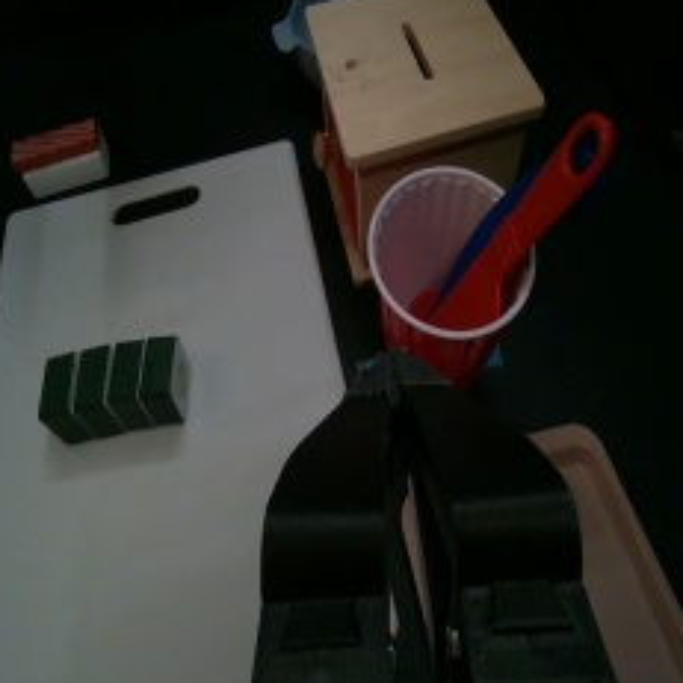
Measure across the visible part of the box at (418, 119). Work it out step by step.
Physical span ≈ 17.7 cm
Edge pixels: (314, 152), (533, 83)
Span in pixels = √((533 - 314)² + (152 - 83)²) = 230 px
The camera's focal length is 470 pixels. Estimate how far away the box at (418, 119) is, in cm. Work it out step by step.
Distance = focal length · physical span / span in pixels = 470 · 17.7 / 230 = 36.2 cm
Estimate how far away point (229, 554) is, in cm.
30.7
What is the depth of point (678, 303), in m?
0.400
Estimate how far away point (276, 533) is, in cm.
7.2
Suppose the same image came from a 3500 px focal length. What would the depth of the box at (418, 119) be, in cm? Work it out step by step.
Distance = focal length · physical span / span in pixels = 3500 · 17.7 / 230 = 269.3 cm
